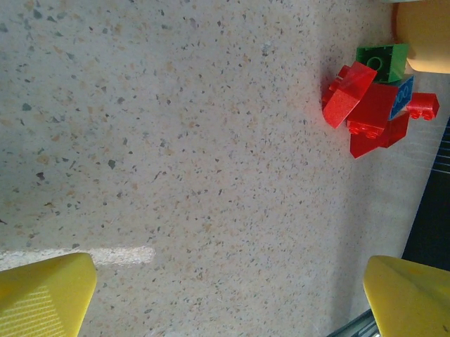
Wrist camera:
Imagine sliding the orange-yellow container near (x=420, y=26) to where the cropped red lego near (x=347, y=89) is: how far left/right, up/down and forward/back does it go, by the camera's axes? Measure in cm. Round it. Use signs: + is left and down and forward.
(10, 8, -6)
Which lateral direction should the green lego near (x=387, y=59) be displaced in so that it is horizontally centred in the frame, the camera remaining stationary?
left
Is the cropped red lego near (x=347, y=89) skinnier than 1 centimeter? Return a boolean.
False
